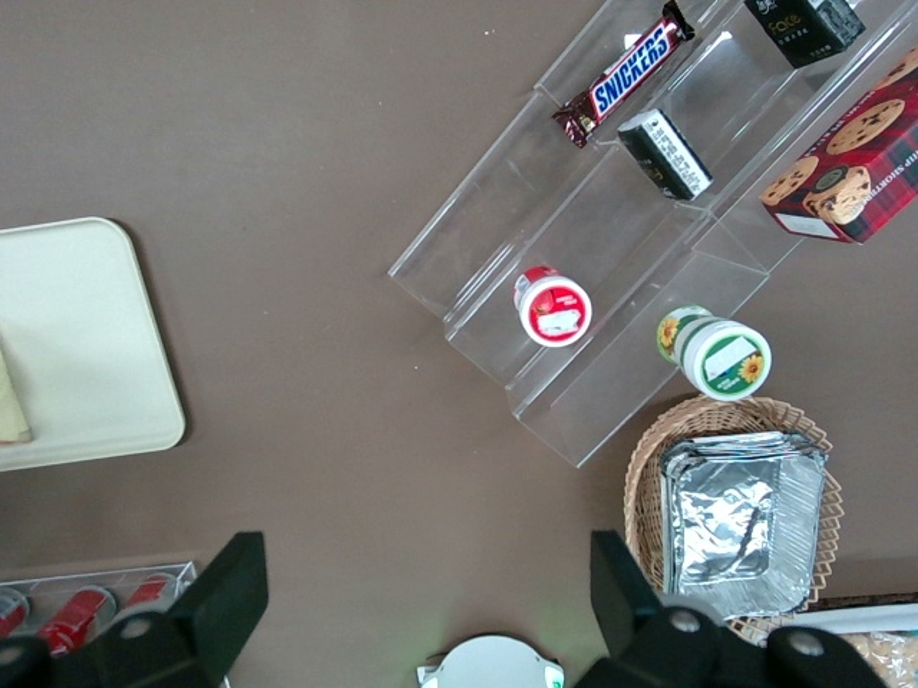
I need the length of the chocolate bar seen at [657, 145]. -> ~7.5 cm
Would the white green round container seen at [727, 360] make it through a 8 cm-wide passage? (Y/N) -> Y
